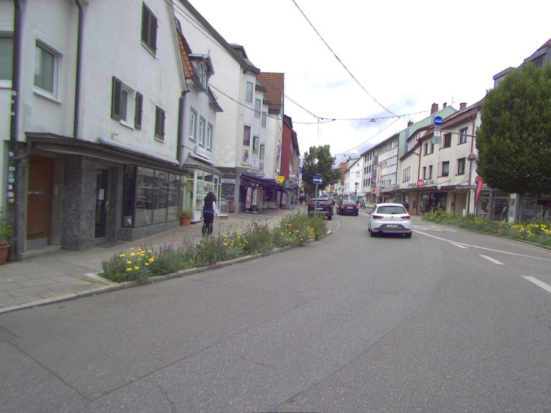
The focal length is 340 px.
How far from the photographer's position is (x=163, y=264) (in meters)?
6.80

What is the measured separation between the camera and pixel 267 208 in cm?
2915

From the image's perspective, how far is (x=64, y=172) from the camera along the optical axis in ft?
28.8

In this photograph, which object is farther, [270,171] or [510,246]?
[270,171]

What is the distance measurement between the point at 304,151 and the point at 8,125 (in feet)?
178

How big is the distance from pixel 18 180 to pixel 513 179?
65.8ft

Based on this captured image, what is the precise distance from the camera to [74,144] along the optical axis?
7.79m

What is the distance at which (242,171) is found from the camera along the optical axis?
82.4 feet

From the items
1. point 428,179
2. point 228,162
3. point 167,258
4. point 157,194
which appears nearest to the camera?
point 167,258

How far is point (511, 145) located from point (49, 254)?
754 inches

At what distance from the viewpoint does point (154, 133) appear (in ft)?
42.5

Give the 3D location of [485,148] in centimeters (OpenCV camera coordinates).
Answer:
(1115, -295, 1754)

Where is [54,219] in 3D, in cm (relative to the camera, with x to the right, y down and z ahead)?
(-556, 33, 878)

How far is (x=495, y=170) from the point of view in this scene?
17271mm

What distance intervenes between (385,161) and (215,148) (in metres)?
41.8

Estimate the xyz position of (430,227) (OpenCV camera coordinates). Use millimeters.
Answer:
(8367, 1096, 17920)

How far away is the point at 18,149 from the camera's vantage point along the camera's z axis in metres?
7.49

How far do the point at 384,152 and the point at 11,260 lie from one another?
58886 millimetres

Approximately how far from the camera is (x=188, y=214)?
1543cm

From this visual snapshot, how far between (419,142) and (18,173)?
4240 centimetres

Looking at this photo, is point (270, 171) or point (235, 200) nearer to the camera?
point (235, 200)

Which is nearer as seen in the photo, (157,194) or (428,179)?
(157,194)

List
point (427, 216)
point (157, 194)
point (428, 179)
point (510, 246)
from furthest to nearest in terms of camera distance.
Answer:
point (428, 179), point (427, 216), point (157, 194), point (510, 246)
